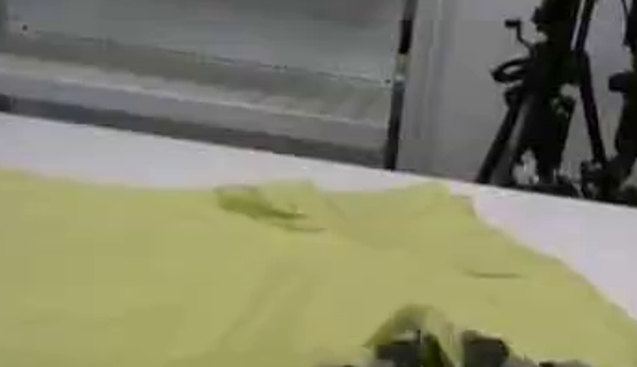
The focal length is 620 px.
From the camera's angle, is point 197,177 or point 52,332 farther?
point 197,177

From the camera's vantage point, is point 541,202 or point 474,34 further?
point 474,34

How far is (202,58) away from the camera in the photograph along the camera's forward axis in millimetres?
1378

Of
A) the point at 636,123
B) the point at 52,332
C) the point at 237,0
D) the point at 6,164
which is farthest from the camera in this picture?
the point at 237,0

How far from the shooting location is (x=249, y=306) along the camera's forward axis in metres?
0.30

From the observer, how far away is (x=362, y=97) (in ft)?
3.83

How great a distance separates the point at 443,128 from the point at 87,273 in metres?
1.21

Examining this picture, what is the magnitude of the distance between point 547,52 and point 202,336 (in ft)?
2.79

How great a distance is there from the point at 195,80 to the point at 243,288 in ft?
3.05

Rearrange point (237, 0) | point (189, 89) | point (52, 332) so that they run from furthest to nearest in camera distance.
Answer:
point (237, 0)
point (189, 89)
point (52, 332)

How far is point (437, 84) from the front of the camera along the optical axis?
1.42 m

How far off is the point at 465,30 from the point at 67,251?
1209 mm

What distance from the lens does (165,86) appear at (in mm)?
1154

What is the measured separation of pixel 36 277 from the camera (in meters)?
0.33

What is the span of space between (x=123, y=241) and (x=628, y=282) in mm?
302

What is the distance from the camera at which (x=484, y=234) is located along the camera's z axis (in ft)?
1.33

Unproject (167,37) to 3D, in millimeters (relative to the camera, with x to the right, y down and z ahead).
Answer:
(-311, -306, 1402)

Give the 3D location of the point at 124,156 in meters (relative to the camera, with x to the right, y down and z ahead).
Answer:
(-0.148, -0.020, 0.516)

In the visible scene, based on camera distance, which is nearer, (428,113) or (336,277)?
(336,277)

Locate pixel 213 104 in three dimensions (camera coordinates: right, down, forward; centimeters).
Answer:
(-15.7, -12.1, 100.8)

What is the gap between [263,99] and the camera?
112.3cm

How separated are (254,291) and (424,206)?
17.5 cm

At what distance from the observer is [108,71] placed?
117.7 cm
